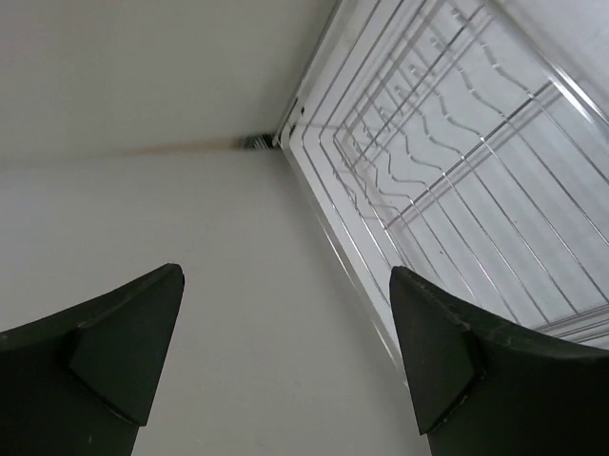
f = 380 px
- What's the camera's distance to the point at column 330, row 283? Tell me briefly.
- Along the camera's viewing axis, the point at column 330, row 283 is 701 mm out.
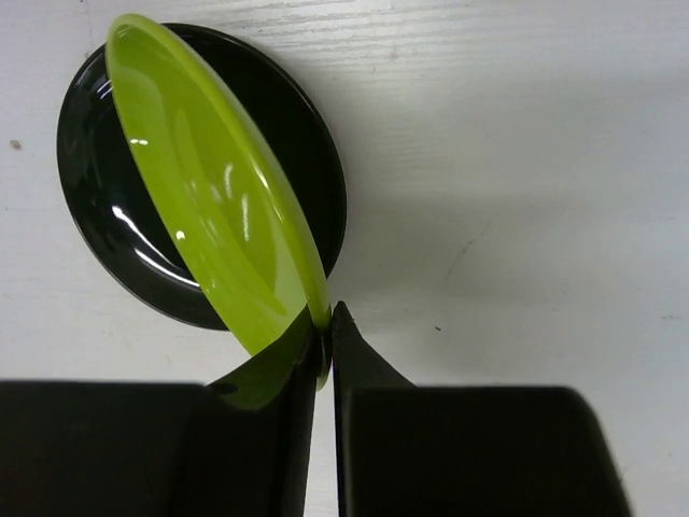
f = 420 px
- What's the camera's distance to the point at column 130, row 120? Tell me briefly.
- Along the camera's viewing axis, the point at column 130, row 120 is 182 mm out.
